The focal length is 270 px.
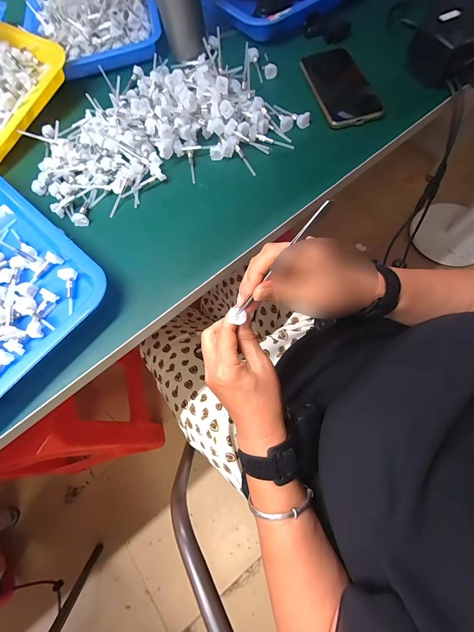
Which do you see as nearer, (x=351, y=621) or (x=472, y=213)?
(x=351, y=621)

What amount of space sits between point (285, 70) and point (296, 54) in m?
0.037

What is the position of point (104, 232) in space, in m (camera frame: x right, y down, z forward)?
(-0.173, -0.109, 0.349)

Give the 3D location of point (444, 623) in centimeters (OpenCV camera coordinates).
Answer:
(11.5, 17.1, 14.8)

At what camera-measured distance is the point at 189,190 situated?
36.7 cm

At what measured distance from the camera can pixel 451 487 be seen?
184mm

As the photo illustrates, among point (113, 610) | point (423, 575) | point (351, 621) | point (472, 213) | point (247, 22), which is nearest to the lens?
point (423, 575)

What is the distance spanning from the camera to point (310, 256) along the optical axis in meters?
0.255

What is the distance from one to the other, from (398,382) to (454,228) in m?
1.125

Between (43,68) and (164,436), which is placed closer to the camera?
(43,68)

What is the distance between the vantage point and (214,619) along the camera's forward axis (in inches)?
11.33

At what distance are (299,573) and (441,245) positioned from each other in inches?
47.15

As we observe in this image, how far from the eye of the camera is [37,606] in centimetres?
88.1

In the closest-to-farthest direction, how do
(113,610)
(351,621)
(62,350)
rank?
(351,621)
(62,350)
(113,610)

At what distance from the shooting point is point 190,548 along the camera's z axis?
0.339 metres

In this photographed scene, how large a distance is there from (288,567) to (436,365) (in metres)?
0.227

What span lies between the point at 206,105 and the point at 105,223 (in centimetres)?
21.6

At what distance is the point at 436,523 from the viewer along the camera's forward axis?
17.5 cm

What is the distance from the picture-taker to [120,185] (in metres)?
0.366

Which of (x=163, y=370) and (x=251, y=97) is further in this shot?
(x=163, y=370)

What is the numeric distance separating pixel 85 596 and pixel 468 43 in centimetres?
151.8

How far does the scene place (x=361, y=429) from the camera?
238 mm

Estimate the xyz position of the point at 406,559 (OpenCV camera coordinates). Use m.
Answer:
(0.112, 0.161, 0.176)
